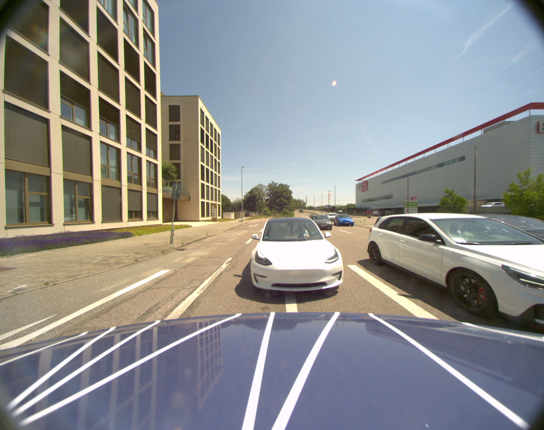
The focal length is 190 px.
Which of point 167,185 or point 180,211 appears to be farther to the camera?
point 180,211

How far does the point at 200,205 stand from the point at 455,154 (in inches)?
3641

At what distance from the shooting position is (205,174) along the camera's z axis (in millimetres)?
37921

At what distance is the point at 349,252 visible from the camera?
25.6ft

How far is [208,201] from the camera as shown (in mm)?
39190

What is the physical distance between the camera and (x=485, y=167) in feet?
201

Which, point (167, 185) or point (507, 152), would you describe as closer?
point (167, 185)

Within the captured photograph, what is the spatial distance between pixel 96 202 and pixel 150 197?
6.81 m

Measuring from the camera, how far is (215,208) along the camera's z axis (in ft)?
119

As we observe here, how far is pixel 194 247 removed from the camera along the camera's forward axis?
1090cm

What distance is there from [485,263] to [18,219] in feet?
62.8

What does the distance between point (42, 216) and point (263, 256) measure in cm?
1665

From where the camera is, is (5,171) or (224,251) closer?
(224,251)

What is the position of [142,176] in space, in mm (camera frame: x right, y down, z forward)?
(-13691, -4255, 20046)

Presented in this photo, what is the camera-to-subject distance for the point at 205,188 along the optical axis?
1491 inches

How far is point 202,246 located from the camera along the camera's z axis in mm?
10968

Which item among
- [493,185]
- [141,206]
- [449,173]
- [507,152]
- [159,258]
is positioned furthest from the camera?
[449,173]

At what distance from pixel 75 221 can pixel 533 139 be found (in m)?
92.7

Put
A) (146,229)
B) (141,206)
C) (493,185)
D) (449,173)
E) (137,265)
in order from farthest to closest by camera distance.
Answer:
(449,173) → (493,185) → (141,206) → (146,229) → (137,265)

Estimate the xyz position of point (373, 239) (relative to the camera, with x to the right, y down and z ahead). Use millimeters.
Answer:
(2859, 623, 5449)

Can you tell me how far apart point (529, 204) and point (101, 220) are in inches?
1897

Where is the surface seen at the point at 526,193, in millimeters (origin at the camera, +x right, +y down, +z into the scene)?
(33182, -3041, 25024)

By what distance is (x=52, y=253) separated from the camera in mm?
8375
